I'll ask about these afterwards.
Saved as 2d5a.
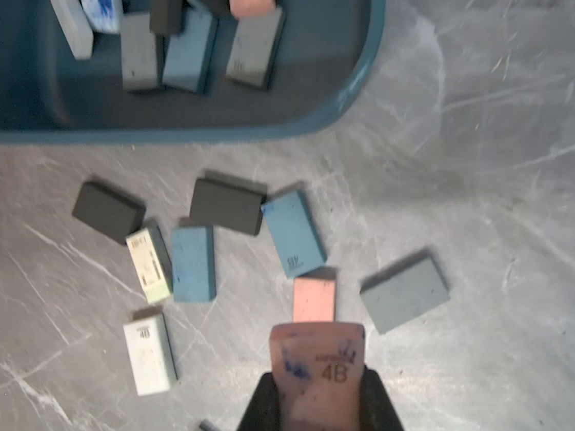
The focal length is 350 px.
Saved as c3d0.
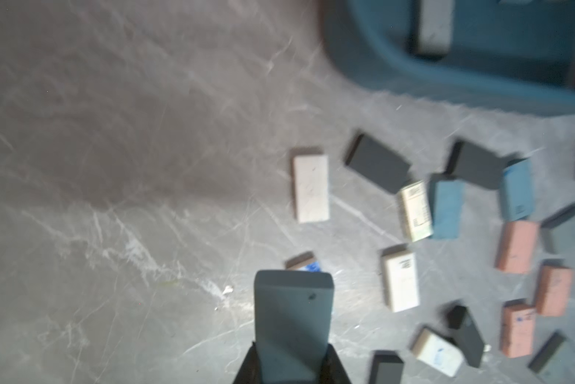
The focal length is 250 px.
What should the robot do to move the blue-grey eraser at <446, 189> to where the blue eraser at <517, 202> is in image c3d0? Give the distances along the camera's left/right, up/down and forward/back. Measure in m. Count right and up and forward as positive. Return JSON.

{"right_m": 0.068, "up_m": -0.008, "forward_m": 0.013}

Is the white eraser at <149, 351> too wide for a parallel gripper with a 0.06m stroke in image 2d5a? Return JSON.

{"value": false}

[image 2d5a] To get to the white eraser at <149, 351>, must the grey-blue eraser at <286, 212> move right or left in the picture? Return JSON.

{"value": "left"}

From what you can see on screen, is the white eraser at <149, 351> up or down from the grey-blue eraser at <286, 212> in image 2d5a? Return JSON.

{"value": "down"}

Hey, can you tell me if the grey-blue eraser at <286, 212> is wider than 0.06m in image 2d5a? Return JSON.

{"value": false}

